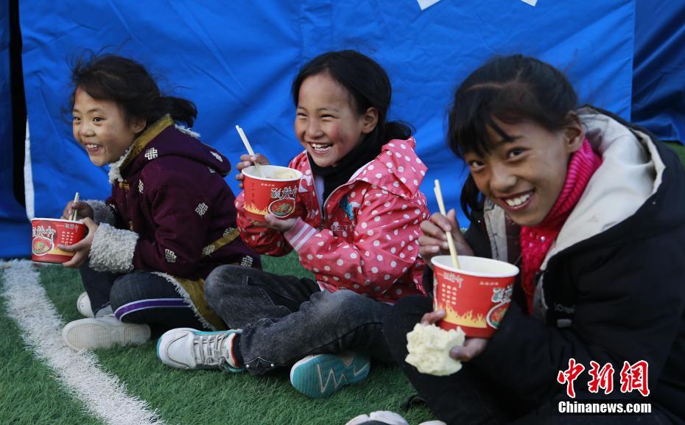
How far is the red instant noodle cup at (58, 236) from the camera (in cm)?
330.3
